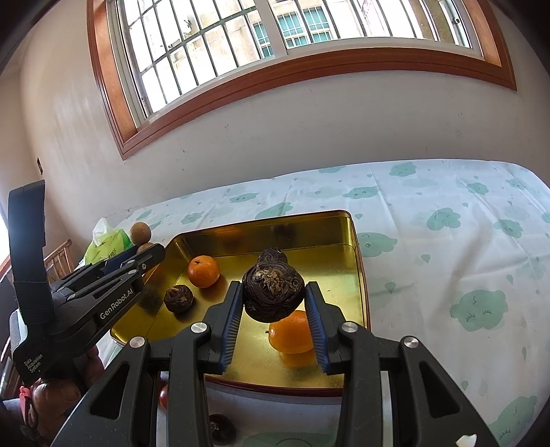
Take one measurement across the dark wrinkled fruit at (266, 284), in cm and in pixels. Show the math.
True span ≈ 3.6 cm
Edge pixels: (252, 266), (289, 315)
Span in the image = √((289 − 252)² + (315 − 266)²) = 61 px
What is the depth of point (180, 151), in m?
0.67
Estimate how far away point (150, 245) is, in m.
0.19
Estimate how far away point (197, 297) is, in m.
0.24
